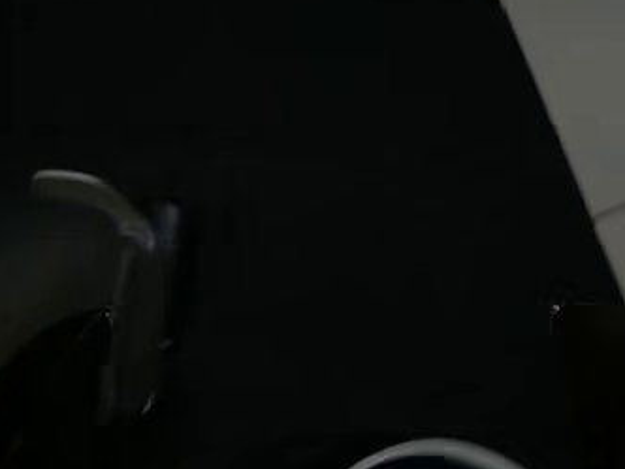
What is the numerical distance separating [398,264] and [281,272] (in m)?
0.10

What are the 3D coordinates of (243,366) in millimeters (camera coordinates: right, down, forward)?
(-58, 108, 631)

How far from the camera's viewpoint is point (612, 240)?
661 mm

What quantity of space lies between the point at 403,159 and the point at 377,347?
15.9 centimetres

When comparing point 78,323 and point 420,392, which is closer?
point 78,323

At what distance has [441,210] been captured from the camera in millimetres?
648

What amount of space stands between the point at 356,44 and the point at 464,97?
4.01 inches

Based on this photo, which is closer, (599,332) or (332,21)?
(599,332)

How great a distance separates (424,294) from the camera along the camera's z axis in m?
0.64

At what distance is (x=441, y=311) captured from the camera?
0.64m

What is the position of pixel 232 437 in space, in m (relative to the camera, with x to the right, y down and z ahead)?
(-0.067, 0.167, 0.629)

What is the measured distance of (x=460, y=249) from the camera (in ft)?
2.13

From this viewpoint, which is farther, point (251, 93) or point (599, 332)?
point (251, 93)

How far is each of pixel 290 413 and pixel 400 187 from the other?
0.21 m

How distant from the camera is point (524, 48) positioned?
661 millimetres

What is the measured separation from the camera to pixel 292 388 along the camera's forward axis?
0.63 meters

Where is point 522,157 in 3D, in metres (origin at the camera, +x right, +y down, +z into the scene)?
(0.177, -0.066, 0.655)

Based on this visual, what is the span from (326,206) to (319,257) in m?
0.04

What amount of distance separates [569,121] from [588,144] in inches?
0.99

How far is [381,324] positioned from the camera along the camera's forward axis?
2.099ft

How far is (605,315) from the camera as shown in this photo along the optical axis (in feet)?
0.34
